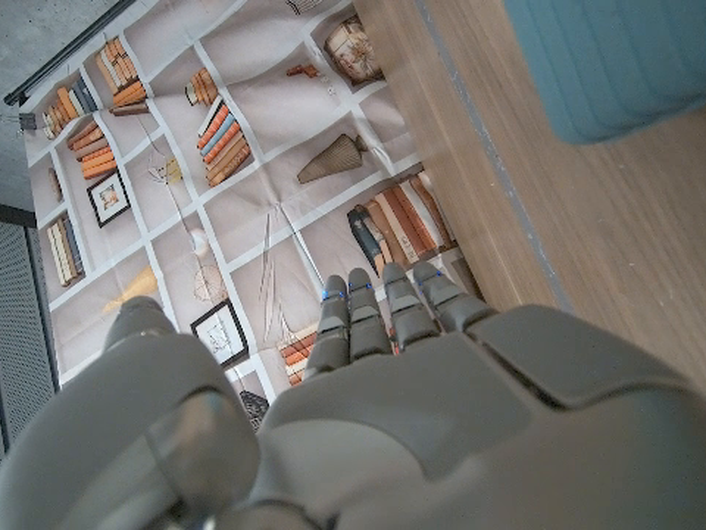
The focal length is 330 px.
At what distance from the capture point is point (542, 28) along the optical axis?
0.118m

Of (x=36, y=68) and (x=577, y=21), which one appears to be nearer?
(x=577, y=21)

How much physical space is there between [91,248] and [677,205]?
900mm

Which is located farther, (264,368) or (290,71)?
(290,71)

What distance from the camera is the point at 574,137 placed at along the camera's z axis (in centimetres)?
12.7

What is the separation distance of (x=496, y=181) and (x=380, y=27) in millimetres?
339

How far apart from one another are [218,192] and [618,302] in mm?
624

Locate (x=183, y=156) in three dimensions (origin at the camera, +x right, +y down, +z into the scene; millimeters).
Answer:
(-367, -213, 673)

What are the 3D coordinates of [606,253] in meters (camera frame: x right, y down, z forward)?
(0.151, -0.006, 0.214)

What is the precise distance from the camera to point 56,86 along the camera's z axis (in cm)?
81.7

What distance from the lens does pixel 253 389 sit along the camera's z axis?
0.552 meters

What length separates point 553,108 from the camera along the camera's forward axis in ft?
0.418

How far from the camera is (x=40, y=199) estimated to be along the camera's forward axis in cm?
74.7

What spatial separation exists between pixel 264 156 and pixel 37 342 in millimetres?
1382

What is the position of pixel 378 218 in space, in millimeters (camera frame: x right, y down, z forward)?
(40, -72, 566)

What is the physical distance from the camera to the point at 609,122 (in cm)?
10.9

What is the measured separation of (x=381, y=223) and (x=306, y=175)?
6.56 inches

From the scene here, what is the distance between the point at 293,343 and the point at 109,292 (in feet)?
1.436

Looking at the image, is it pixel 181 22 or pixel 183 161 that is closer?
pixel 183 161

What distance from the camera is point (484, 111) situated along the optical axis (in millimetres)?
296

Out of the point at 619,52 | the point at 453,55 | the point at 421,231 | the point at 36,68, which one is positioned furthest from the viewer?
the point at 36,68

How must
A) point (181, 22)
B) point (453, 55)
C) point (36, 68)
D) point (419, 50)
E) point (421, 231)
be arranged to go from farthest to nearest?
1. point (36, 68)
2. point (181, 22)
3. point (421, 231)
4. point (419, 50)
5. point (453, 55)

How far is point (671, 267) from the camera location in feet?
0.569
